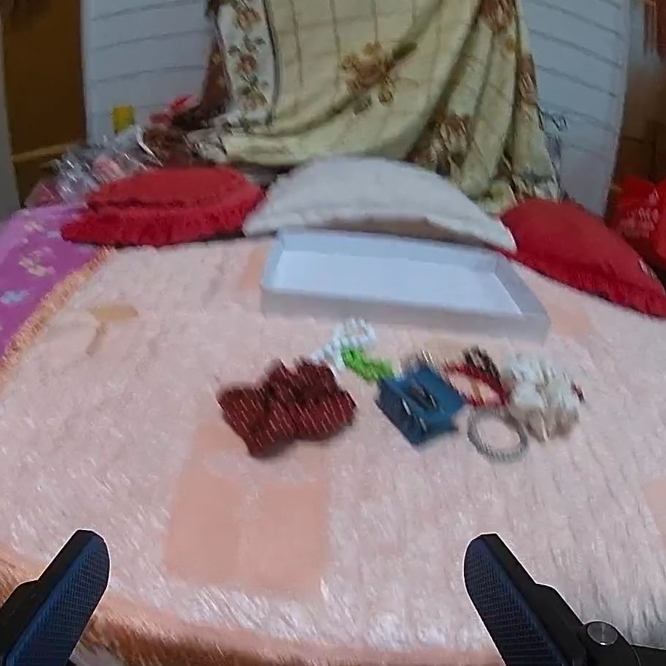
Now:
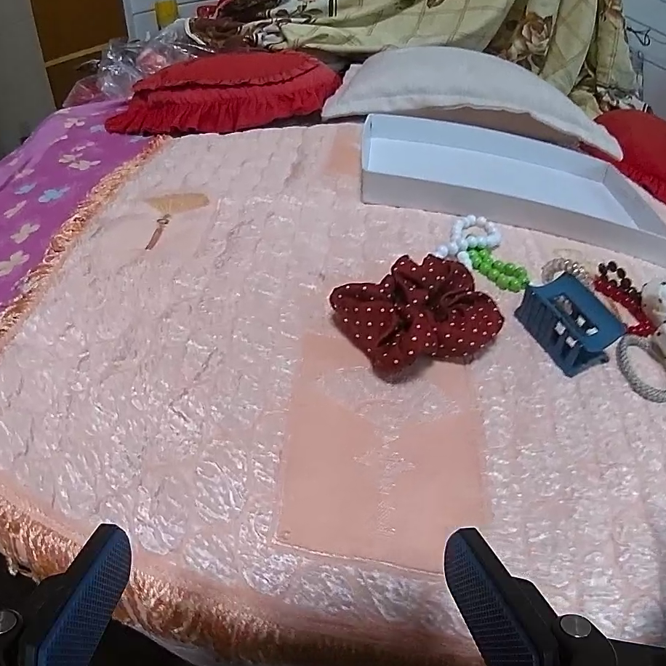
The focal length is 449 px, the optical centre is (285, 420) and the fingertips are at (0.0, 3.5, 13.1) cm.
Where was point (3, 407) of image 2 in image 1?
out of view
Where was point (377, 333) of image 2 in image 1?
[250, 424]
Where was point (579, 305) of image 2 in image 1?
[429, 389]
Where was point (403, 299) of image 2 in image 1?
[274, 397]
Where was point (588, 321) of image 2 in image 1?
[436, 402]
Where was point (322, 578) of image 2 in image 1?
[195, 595]
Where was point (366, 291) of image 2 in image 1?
[244, 393]
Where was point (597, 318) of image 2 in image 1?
[443, 398]
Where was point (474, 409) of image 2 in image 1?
[324, 477]
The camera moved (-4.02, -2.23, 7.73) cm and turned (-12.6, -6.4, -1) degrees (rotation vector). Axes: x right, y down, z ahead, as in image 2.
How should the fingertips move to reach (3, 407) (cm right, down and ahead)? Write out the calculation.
In image 1: out of view, so can't triangulate
Depth by eye ≈ 22.8 cm
Right of the camera ≈ -16.7 cm
Down from the camera ≈ -0.7 cm
Offset = (right, down, depth) − fingertips = (-16.7, -0.7, 22.8) − (0.0, 3.5, 13.1) = (-16.7, -4.2, 9.7) cm
Between the fingers? no
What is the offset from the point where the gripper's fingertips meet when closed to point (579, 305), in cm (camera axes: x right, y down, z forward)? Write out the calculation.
In image 1: (429, 389)
Lens distortion: too large to triangulate
Depth by eye ≈ 24.2 cm
Right of the camera ≈ 19.3 cm
Down from the camera ≈ -7.5 cm
Offset = (right, down, depth) − fingertips = (19.3, -7.5, 24.2) − (0.0, 3.5, 13.1) = (19.3, -11.0, 11.1) cm
Between the fingers? no
